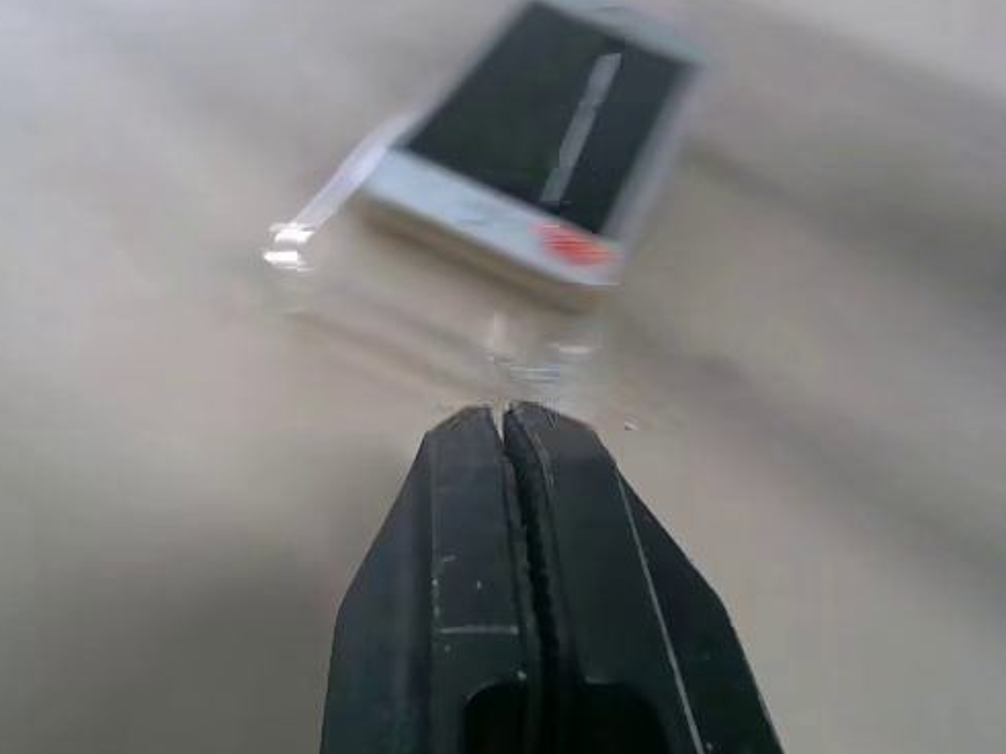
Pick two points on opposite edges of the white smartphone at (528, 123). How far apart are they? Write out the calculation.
Actual size ≈ 5.0 cm
Endpoints: (450, 88), (660, 182)
Size in pixels = sqrt((660 - 450)^2 + (182 - 88)^2) = 230 px
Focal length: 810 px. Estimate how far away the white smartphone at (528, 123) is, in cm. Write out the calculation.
Depth = focal length * actual size / size in pixels = 810 * 5.0 / 230 = 17.6 cm
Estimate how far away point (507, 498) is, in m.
0.07
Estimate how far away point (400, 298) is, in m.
0.14
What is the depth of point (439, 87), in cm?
17.9
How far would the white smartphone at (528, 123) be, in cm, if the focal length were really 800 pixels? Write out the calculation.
Depth = focal length * actual size / size in pixels = 800 * 5.0 / 230 = 17.4 cm
